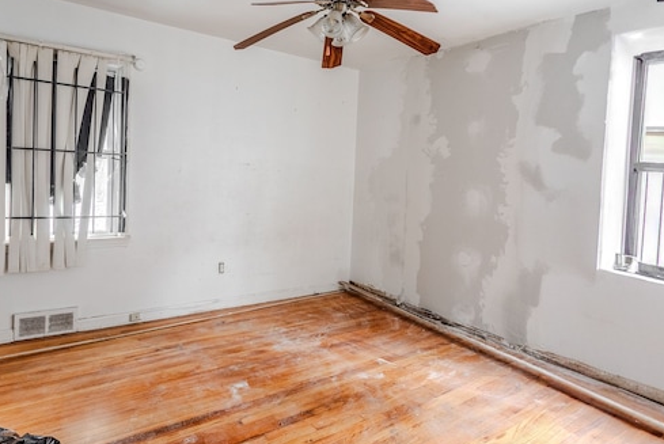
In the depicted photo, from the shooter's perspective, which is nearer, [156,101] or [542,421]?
[542,421]

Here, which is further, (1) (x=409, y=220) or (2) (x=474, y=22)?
(1) (x=409, y=220)

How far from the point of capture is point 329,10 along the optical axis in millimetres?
2368

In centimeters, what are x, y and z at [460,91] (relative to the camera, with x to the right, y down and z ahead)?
(110, -112, 373)

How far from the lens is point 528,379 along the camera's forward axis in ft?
9.69

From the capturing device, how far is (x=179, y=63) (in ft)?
12.0

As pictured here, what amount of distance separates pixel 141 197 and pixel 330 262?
7.05 feet

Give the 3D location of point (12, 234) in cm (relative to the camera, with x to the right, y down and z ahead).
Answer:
(-221, 8, 298)

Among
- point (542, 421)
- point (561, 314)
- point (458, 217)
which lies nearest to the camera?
point (542, 421)

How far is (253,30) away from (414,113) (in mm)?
1658

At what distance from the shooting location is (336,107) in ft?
15.5

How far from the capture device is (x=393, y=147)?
14.6 ft

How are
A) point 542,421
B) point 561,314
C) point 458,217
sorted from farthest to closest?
point 458,217, point 561,314, point 542,421

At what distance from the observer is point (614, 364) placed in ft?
9.42

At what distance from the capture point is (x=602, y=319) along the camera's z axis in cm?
292

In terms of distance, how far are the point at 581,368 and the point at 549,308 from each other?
0.42 m

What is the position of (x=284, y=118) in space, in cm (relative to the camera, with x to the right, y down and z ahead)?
(-48, -104, 435)

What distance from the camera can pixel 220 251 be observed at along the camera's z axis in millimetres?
4092

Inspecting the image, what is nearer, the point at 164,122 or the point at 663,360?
the point at 663,360

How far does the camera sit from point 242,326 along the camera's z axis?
372 cm

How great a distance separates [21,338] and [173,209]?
1.44 m

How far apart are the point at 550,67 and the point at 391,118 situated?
163 centimetres

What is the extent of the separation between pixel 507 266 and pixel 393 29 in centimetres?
201
